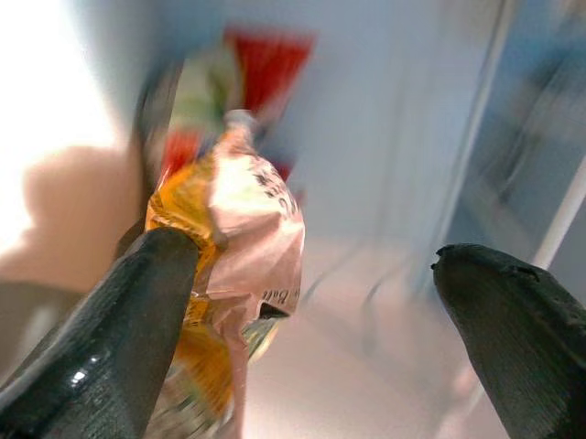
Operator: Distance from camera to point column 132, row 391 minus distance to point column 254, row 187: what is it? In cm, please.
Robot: Close to -3.9 cm.
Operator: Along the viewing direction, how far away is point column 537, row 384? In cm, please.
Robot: Somewhere near 6.5 cm.
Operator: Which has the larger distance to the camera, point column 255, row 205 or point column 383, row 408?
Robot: Point column 383, row 408 sits farther back.
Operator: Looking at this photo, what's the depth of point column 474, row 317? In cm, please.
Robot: Looks like 8.5 cm.
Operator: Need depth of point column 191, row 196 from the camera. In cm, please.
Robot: 10.2 cm, roughly.
